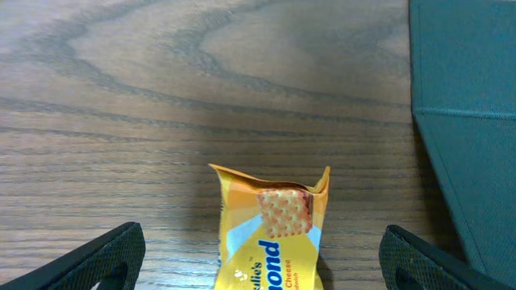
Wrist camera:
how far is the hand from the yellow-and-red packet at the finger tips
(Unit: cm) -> 2.2
